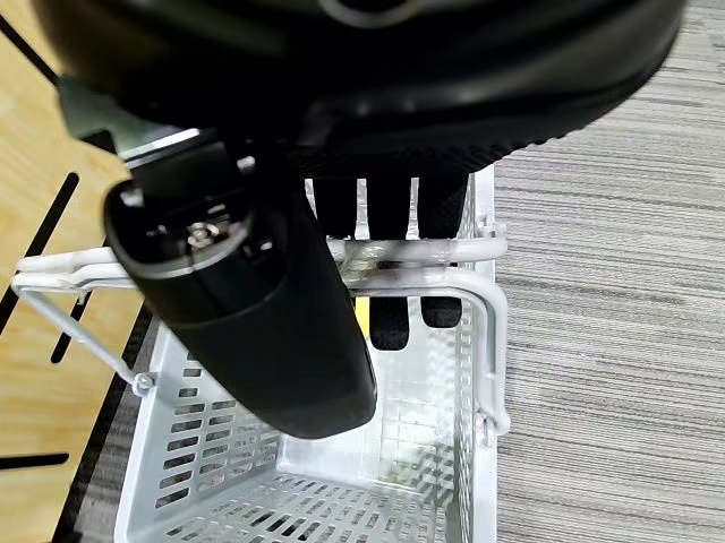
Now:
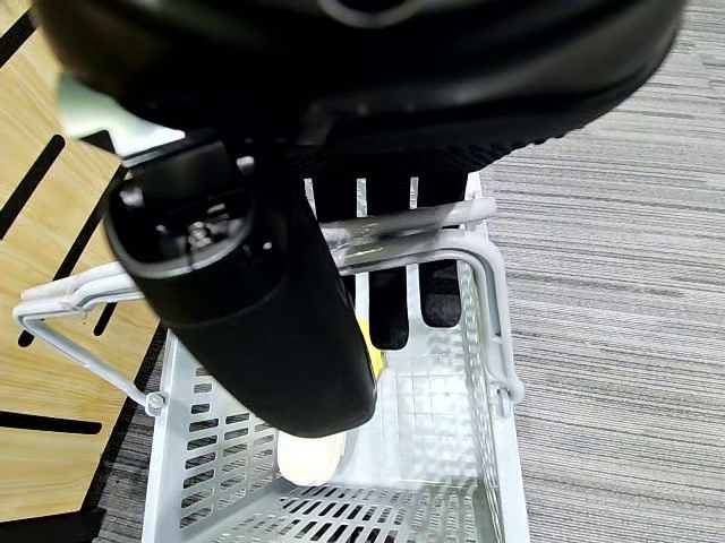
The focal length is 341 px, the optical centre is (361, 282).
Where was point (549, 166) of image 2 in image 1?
[549, 160]
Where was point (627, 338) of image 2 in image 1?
[624, 349]
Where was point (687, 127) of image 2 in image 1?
[694, 116]
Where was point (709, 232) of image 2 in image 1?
[715, 233]
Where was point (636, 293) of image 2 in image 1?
[635, 300]
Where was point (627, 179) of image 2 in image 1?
[630, 174]
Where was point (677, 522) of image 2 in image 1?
[669, 542]
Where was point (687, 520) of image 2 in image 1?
[678, 540]
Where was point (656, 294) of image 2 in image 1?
[657, 301]
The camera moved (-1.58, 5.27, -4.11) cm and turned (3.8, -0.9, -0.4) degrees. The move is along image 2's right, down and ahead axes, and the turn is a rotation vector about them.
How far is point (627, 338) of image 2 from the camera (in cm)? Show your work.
Match in image 1: (624, 349)
Lens distortion: small
With the camera's turn undone = (624, 349) rotated by (-3.8, 0.9, 0.4) degrees = (636, 376)
Parallax in y = 376 - 338 = 38 px
Pixels from centre = 376 - 282 = 94 px
Depth = (focal length · move down - pixels from centre · move ahead) / parallax = (341 · 5.27 - 94 · (-4.11)) / 38 = (1797.07 - (-386.34)) / 38 = 2183.41 / 38 = 57.5 cm
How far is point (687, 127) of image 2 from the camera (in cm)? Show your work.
Match in image 1: (694, 116)
Lens distortion: small
With the camera's turn undone = (694, 116) rotated by (-3.8, 0.9, 0.4) degrees = (696, 143)
Parallax in y = 143 - 127 = 16 px
Pixels from centre = 143 - 282 = -139 px
Depth = (focal length · move down - pixels from centre · move ahead) / parallax = (341 · 5.27 - (-139) · (-4.11)) / 16 = (1797.07 - 571.29) / 16 = 1225.78 / 16 = 76.6 cm
